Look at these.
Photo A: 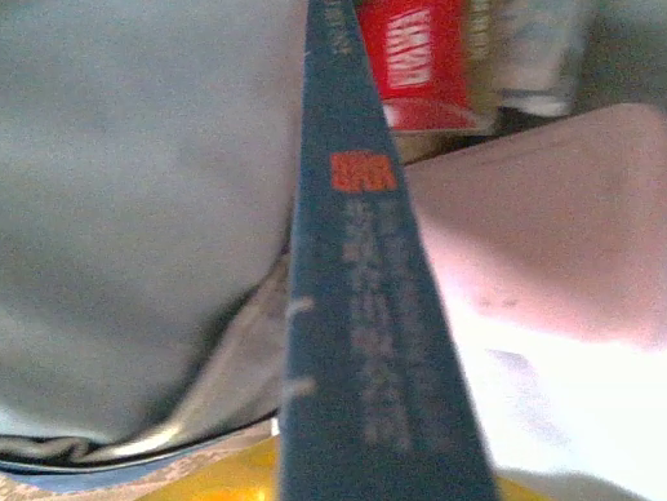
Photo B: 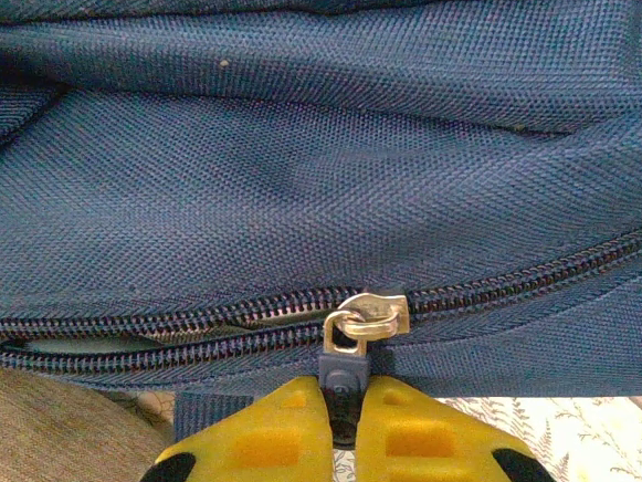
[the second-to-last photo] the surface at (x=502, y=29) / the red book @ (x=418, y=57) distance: 4.8 centimeters
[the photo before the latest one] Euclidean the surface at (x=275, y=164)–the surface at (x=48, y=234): 10.6 centimeters
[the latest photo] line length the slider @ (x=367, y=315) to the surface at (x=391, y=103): 4.0 centimeters
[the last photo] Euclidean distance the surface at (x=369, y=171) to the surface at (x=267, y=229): 2.0 centimeters
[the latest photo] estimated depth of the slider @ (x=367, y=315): 8.4 centimeters
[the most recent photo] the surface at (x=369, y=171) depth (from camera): 7.4 centimeters
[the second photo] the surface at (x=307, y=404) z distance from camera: 7.9 centimeters
